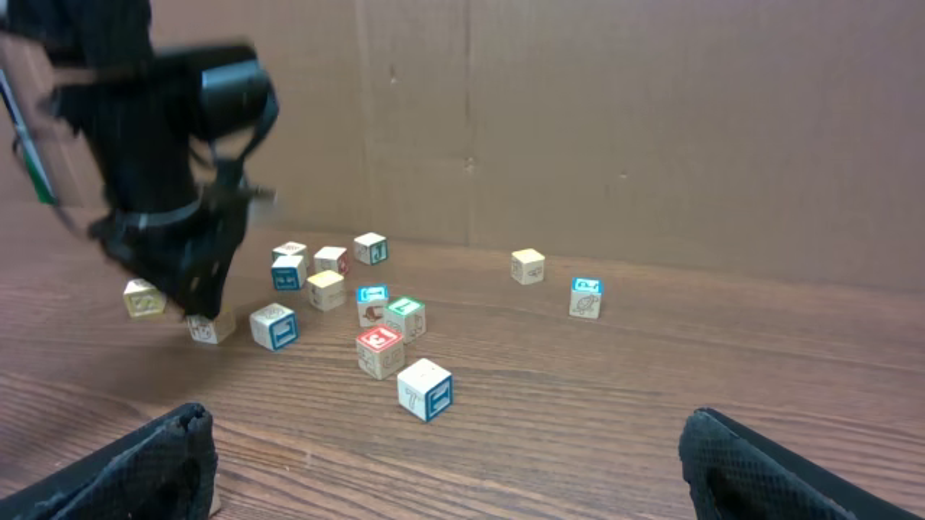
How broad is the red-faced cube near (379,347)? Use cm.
About 4.1 cm

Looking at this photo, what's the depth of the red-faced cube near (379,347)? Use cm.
About 39.1 cm

